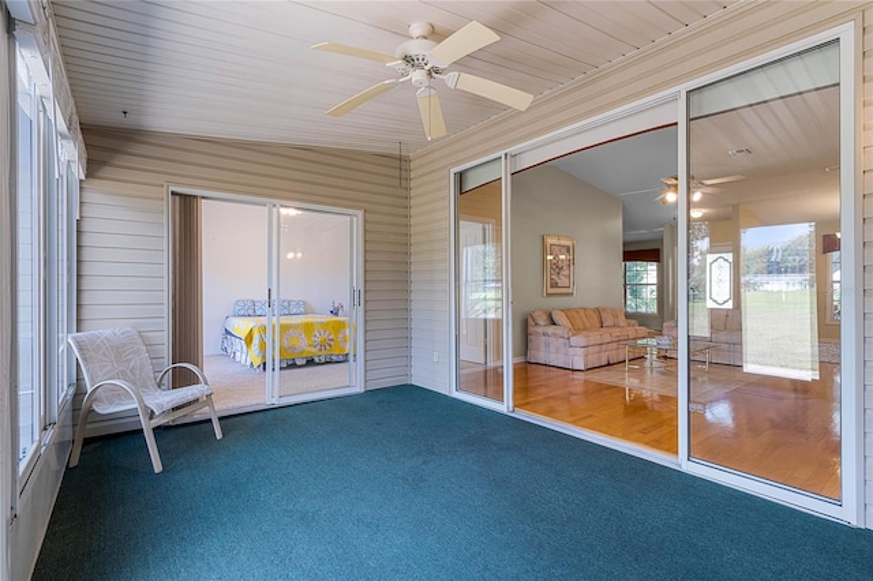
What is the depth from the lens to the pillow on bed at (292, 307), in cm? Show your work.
Edge pixels: (279, 307), (306, 307)
Actual size parallel to the image plane ~ 30.5 cm
Size in pixels = 306 - 279 = 27 px
Focal length ~ 420 px
Distance from the camera = focal length * actual size / size in pixels = 420 * 30.5 / 27 = 474.4 cm
